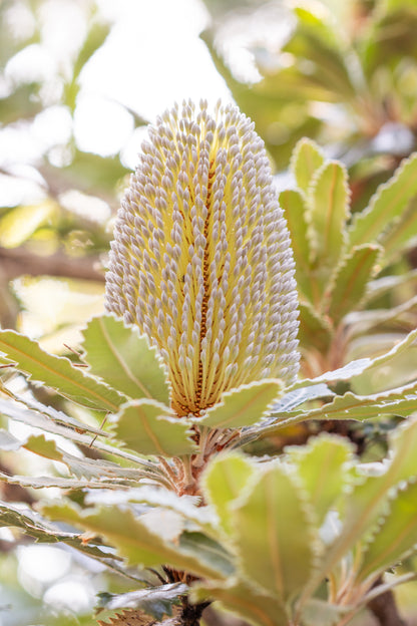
The pale yellow florets at (x=205, y=256) sit 17.4 inches from the camera.
In this image, the depth of the green leaf at (x=146, y=540) is roughly 13.5 inches.
The camera is separated from point (x=241, y=136) by 18.1 inches.
The camera is separated from point (x=261, y=370) by 17.4 inches.
The depth at point (x=121, y=244) is 17.7 inches.
The camera sees point (x=203, y=142) at a depth of 17.7 inches.
The Euclidean distance from the pale yellow florets at (x=205, y=256) to the green leaf at (x=146, y=540) measures 5.7 inches.
